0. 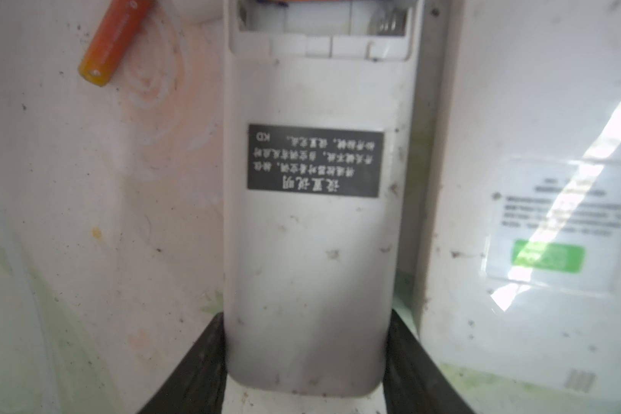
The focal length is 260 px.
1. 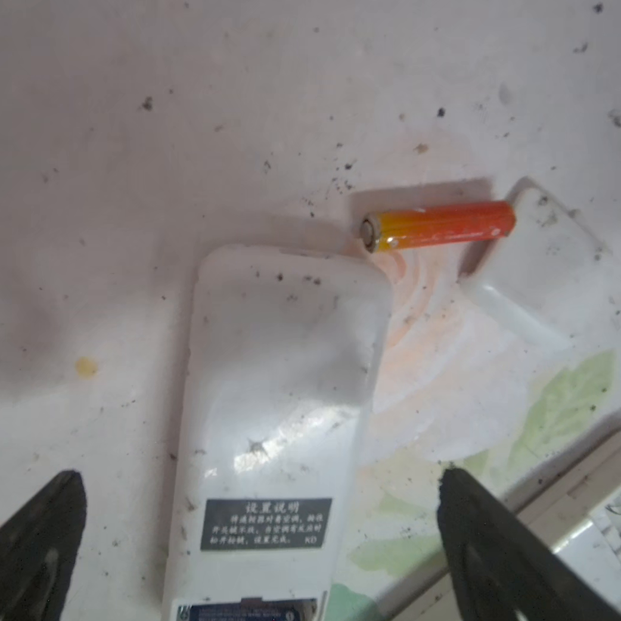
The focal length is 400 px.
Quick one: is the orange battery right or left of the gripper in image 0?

Left

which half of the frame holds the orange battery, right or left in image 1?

Right

